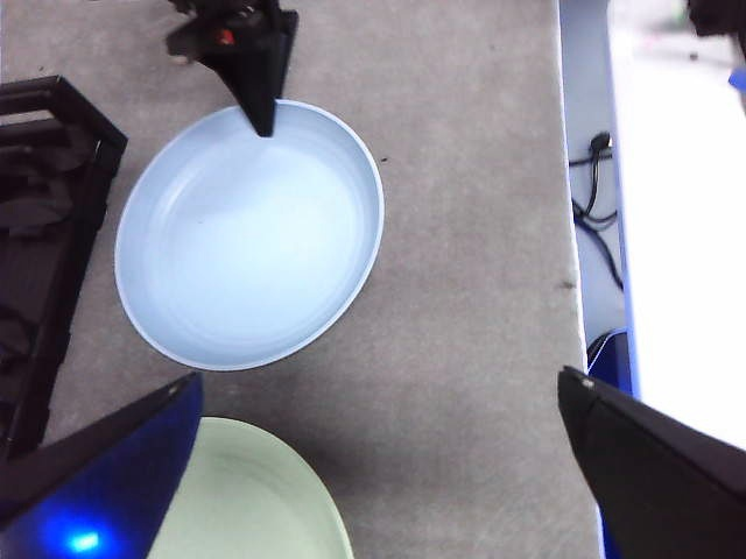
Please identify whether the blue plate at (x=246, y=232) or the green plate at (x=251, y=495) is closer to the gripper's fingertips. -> green plate
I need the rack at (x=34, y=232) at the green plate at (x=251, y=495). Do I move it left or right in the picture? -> right
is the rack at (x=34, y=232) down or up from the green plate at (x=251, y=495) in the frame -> up
